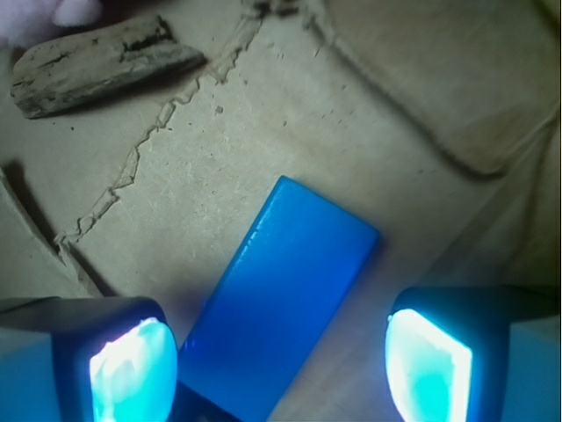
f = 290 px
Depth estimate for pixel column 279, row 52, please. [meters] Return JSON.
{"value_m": 0.085}

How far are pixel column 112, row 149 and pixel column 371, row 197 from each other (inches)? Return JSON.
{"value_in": 3.3}

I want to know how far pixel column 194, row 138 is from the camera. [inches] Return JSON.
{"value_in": 3.6}

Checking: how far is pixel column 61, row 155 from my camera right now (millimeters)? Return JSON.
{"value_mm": 98}

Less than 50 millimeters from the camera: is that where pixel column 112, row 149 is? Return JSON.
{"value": false}

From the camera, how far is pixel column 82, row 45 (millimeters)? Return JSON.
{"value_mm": 80}

